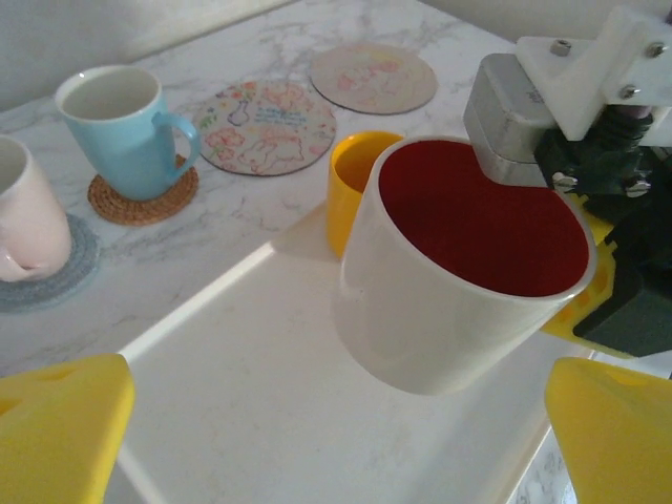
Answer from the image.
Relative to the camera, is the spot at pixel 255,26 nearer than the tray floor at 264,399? Nope.
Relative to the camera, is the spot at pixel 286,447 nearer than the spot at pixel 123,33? Yep.
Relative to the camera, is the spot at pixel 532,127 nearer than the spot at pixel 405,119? Yep.
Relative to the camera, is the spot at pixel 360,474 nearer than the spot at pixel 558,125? Nope.
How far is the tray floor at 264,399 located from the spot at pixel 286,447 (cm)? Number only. 3.8
